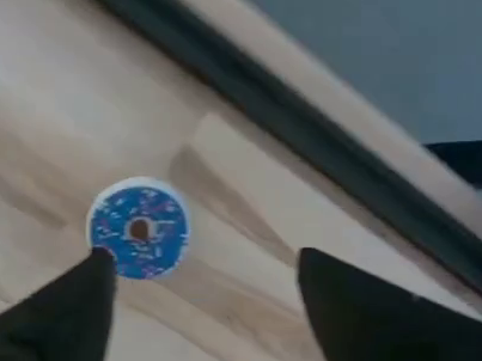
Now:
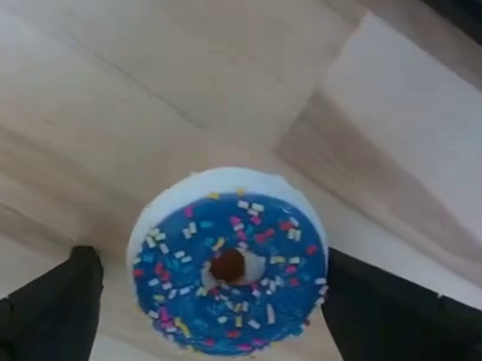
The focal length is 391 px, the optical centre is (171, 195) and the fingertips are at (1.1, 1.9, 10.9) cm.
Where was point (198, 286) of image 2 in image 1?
[122, 234]
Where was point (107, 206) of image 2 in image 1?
[75, 194]
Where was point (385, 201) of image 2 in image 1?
[223, 203]
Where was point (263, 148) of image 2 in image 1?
[160, 169]
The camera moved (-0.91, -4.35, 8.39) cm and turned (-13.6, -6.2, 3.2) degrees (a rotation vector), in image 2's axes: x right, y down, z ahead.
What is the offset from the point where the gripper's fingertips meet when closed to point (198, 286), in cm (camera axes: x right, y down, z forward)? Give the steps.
In image 1: (122, 234)
Lens distortion: small
Corrected for the turn = (122, 234) rotated by (13.6, 6.2, -3.2) degrees = (164, 142)
Shift in y = 142 − 286 = -144 px
Pixels from centre = 142 − 195 = -53 px
Depth = (focal length × move down − pixels from centre × move ahead) / shift = (391 × (-4.35) − (-53) × 8.39) / (-144) = (-1700.85 − (-444.67)) / (-144) = -1256.18 / (-144) = 8.7 cm
Right of the camera = (x − centre x) × depth / focal length = (198 − 171) × 8.7 / 391 = 0.6 cm
Down from the camera = (y − centre y) × depth / focal length = (286 − 195) × 8.7 / 391 = 2.0 cm
From the fingertips = (right, down, depth) − fingertips = (0.6, 2.0, 8.7) − (1.1, 1.9, 10.9) = (-0.5, 0.1, -2.2) cm
Between the fingers? yes
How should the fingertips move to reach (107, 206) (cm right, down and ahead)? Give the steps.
In image 1: (75, 194)
Lens distortion: small
Corrected for the turn = (75, 194) rotated by (13.6, 6.2, -3.2) degrees = (115, 105)
Shift in y = 105 − 206 = -101 px
Pixels from centre = 105 − 195 = -90 px
Depth = (focal length × move down − pixels from centre × move ahead) / shift = (391 × (-4.35) − (-90) × 8.39) / (-101) = (-1700.85 − (-755.1)) / (-101) = -945.75 / (-101) = 9.4 cm
Right of the camera = (x − centre x) × depth / focal length = (107 − 171) × 9.4 / 391 = -1.5 cm
Down from the camera = (y − centre y) × depth / focal length = (206 − 195) × 9.4 / 391 = 0.3 cm
From the fingertips = (right, down, depth) − fingertips = (-1.5, 0.3, 9.4) − (1.1, 1.9, 10.9) = (-2.6, -1.6, -1.5) cm
Between the fingers? no
